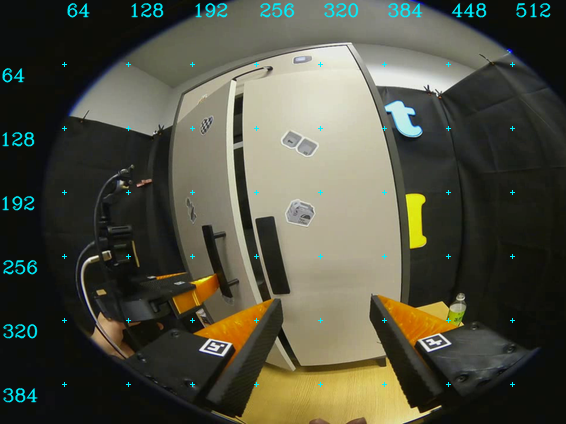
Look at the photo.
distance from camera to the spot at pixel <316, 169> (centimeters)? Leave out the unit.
31.1
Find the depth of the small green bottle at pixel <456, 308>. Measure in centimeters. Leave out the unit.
34.4
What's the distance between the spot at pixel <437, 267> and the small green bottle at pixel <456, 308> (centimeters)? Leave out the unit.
50.7
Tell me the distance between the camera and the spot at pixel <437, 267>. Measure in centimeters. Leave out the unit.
75.6
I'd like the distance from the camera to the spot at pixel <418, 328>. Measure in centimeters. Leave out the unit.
6.5
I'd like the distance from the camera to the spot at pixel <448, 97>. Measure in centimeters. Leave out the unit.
58.9
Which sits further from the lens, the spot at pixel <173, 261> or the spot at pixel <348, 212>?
spot at pixel <173, 261>
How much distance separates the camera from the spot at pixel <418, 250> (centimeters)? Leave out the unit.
79.0
